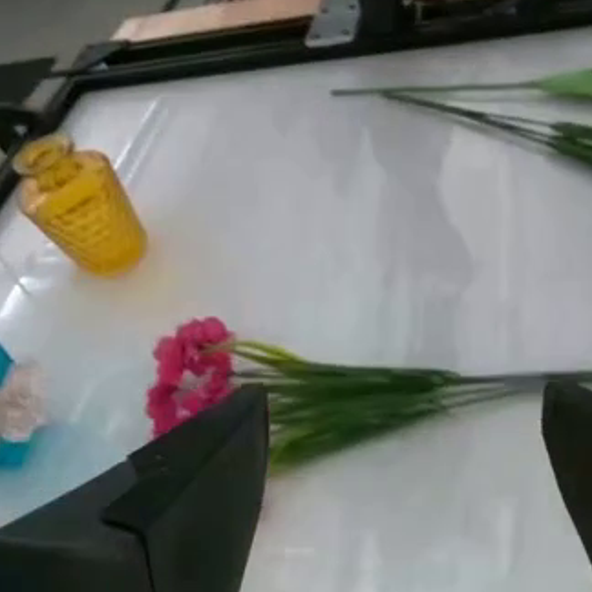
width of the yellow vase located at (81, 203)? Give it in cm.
7
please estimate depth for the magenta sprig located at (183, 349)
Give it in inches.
15
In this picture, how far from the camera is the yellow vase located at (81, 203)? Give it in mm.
437
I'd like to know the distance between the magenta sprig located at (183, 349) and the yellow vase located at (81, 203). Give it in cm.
15
